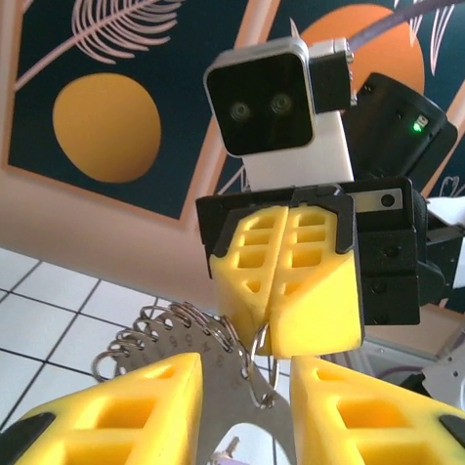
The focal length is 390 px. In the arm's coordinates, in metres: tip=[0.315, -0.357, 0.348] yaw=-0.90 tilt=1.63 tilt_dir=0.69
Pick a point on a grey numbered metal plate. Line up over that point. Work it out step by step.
Grey numbered metal plate: pixel (228, 403)
Going straight down, the gripper lands: below the image
Offset right in the image ≈ 0.005 m
Offset up in the image ≈ 0.019 m
Image right, in the arm's axes = (cos(yaw), sin(yaw)) = (cos(-0.90), sin(-0.90)) = (0.622, -0.783)
Image up, in the arm's axes = (-sin(yaw), cos(yaw)) = (0.783, 0.622)
Move = offset right × image right + offset up × image up = 0.005 × (0.622, -0.783) + 0.019 × (0.783, 0.622) = (0.018, 0.008) m
New position = tip + move = (0.315, -0.357) + (0.018, 0.008) = (0.333, -0.349) m
Distance to move = √(0.018² + 0.008²) = 0.01970 m
Lined up before the move (within 0.02 m)? 0.01970 < 0.02, so yes
